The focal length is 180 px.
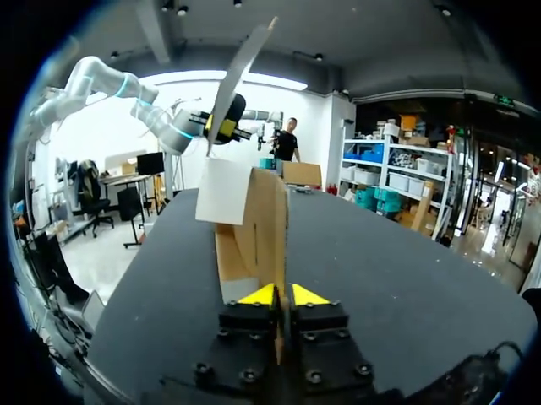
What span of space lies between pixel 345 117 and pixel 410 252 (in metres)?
3.943

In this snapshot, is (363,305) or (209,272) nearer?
(363,305)

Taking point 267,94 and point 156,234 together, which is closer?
point 156,234

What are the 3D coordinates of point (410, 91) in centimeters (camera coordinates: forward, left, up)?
(188.1, -222.7, 218.9)

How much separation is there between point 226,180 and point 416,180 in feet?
8.904

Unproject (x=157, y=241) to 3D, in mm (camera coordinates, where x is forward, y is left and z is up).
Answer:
(269, 234, -47)

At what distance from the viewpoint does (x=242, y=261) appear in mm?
248

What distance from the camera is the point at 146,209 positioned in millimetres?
1888

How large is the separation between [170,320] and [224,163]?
0.161 m

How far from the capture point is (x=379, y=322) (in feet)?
0.486

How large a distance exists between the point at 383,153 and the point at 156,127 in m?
3.036

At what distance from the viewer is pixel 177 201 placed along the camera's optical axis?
1.753ft

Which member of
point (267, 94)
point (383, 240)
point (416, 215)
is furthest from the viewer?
point (267, 94)

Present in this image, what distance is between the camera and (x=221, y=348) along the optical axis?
5.4 cm

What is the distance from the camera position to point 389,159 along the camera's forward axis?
7.924 feet

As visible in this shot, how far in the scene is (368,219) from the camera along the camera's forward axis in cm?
51.2

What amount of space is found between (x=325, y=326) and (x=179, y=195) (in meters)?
0.711

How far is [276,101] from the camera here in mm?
2938

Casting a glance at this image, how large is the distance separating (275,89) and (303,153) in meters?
1.490

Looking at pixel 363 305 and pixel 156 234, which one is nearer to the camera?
pixel 363 305

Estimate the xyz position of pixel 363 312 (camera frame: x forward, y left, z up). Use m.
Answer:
(0.166, -0.093, -0.110)

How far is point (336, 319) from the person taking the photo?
0.227 ft

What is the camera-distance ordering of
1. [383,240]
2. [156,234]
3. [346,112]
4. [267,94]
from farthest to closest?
[346,112]
[267,94]
[383,240]
[156,234]
